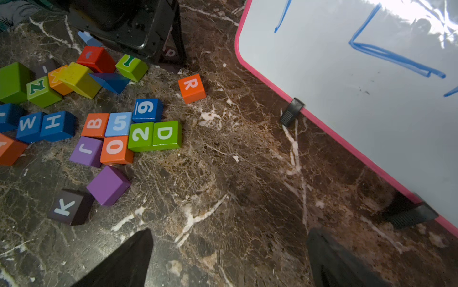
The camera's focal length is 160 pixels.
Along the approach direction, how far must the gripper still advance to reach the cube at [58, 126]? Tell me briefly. Close to 5.1 inches.
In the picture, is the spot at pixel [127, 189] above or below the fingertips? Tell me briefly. The spot at pixel [127, 189] appears above the fingertips in the picture.
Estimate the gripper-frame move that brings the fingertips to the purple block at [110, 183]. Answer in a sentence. Move the gripper 5.1 inches to the left, 0.9 inches down and 3.0 inches forward.
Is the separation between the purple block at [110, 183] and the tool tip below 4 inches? nope
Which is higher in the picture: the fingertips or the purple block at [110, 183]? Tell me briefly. The purple block at [110, 183] is higher in the picture.
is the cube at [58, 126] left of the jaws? yep
